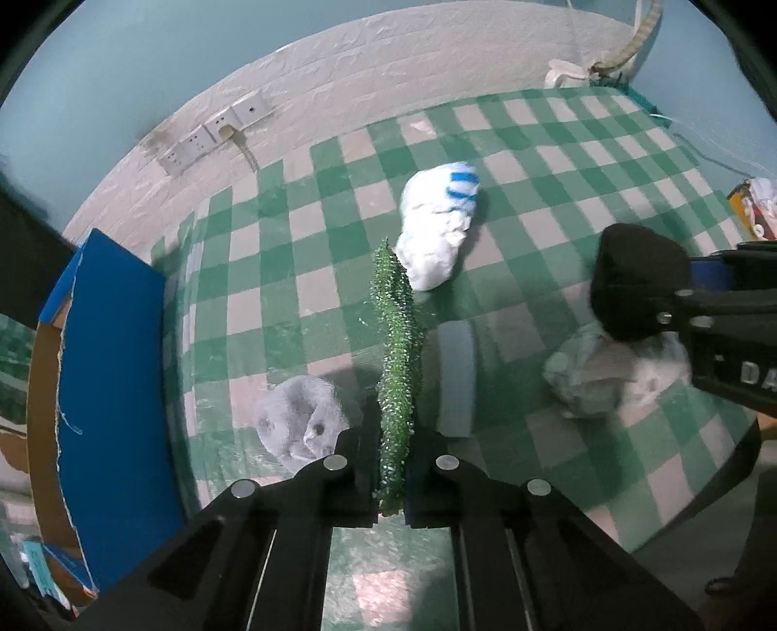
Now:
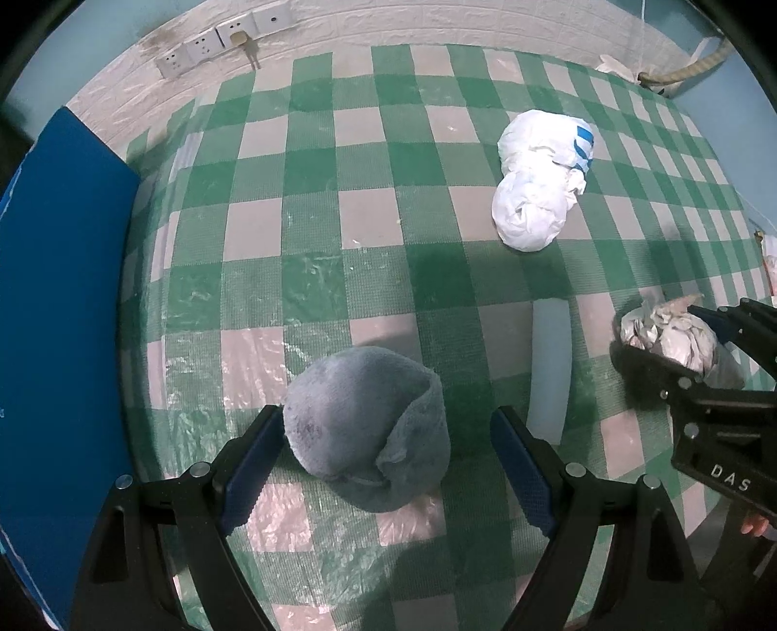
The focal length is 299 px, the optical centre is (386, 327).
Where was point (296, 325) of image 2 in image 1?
[274, 371]
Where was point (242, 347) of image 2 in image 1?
[242, 389]
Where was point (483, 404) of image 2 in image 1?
hidden
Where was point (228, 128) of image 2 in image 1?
[220, 237]
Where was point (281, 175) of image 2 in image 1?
[258, 270]
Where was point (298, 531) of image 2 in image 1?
hidden
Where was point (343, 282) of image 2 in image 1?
[302, 339]
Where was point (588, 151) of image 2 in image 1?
[469, 189]
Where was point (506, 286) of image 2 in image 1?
[419, 320]
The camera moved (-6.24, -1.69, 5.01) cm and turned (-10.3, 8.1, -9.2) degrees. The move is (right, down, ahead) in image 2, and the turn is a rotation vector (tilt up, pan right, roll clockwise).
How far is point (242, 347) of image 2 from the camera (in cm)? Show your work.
Match in image 1: (242, 389)
Lens distortion: too large to triangulate
Depth: about 12.2 cm
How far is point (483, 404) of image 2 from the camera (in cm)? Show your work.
Match in image 1: hidden, so can't triangulate
Depth: about 12.7 cm
